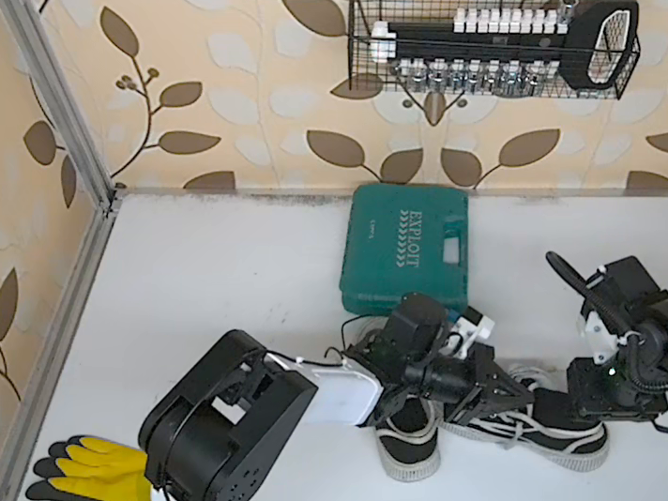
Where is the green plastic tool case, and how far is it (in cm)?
(404, 241), 109.2 cm
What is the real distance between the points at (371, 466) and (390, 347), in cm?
21.5
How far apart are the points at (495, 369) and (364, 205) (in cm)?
41.7
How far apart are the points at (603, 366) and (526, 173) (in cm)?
55.0
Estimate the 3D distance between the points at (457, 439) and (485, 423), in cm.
5.4
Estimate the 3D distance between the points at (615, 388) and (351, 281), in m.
0.453
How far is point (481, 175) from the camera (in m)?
1.250
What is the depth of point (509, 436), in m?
0.878
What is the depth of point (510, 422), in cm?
87.0
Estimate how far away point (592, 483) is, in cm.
89.9
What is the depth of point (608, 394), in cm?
74.9
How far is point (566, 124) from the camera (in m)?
1.158
